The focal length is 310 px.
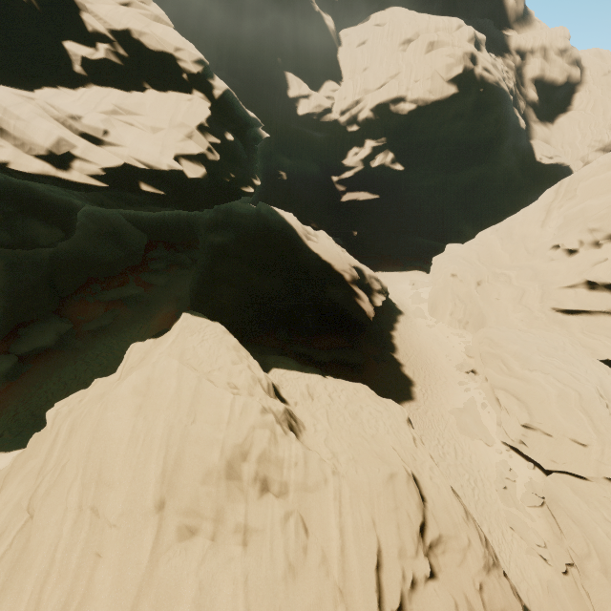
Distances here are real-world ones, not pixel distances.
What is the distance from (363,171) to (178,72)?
4515 centimetres

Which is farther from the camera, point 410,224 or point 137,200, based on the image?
point 410,224

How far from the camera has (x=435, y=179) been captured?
195ft

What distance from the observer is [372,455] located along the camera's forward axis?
1129 cm

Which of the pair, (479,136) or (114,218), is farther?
(479,136)

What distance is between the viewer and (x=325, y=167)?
56406mm

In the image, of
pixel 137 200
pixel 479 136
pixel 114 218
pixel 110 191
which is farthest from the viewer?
pixel 479 136

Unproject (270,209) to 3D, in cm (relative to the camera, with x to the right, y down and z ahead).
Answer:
(-331, -912, 2903)

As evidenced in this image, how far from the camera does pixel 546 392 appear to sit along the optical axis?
19.6 m

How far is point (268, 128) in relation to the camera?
53.0 m

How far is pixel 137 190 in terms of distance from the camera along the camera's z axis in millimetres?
13648

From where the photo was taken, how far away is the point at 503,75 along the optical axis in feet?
188

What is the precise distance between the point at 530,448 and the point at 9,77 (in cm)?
3310

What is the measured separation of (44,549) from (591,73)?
119 metres

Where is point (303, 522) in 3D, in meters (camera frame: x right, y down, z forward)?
(-0.07, 6.30, 8.87)

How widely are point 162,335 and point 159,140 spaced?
30.3 ft

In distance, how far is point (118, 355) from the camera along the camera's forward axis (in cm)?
2262

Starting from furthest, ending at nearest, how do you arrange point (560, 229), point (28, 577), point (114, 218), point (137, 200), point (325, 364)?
point (114, 218) → point (560, 229) → point (325, 364) → point (137, 200) → point (28, 577)

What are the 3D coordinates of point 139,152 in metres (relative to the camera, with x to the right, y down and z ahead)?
(-7.28, -6.74, 13.43)

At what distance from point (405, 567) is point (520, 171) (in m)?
79.4

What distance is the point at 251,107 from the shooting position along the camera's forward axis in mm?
50906

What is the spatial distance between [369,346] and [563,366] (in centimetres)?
1393

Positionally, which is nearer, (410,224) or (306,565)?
(306,565)
